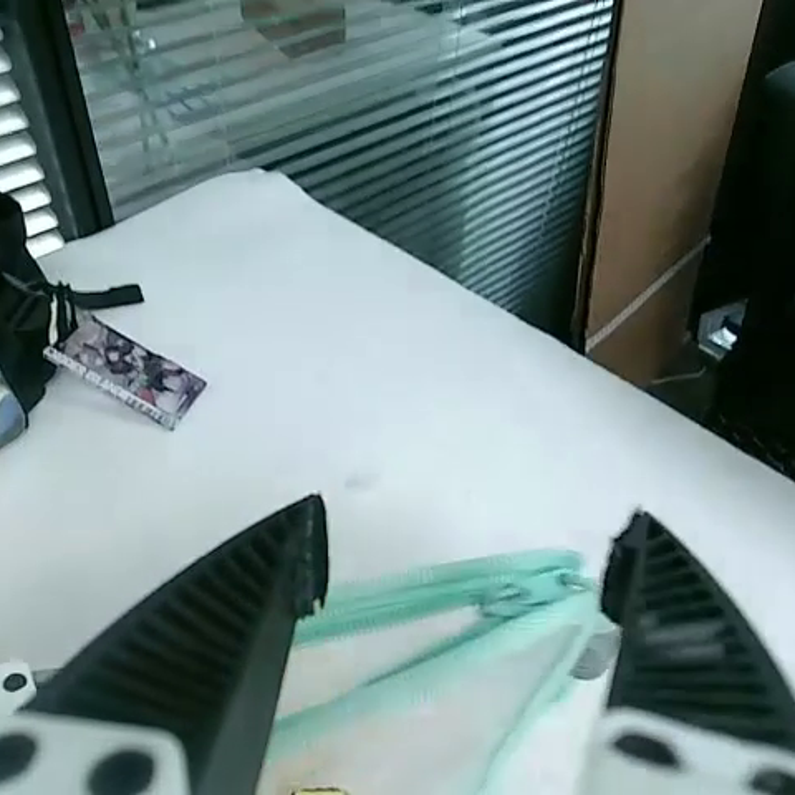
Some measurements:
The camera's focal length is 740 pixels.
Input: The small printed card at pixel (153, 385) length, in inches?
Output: Approximately 3.7 inches.
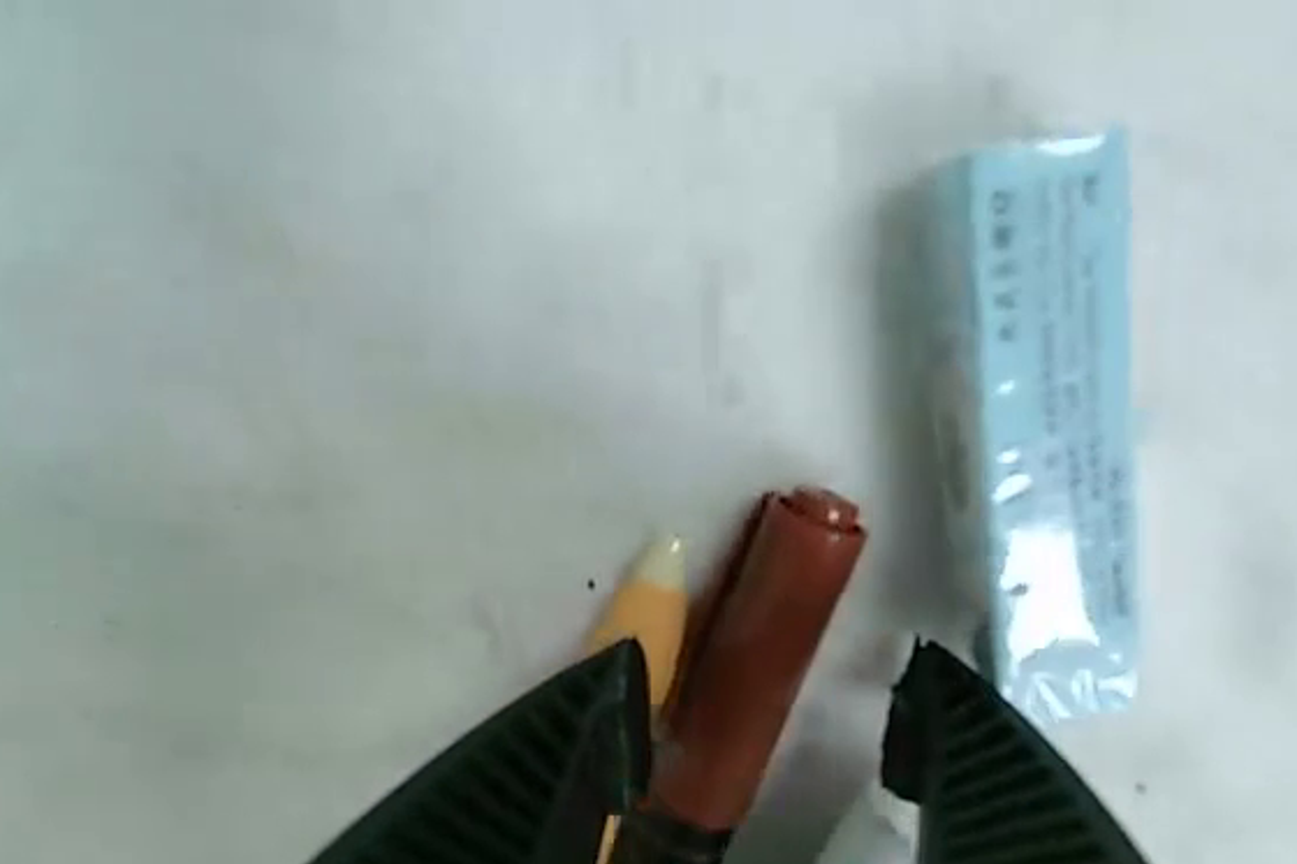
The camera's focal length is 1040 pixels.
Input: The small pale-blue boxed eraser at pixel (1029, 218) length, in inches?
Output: Approximately 2.8 inches.
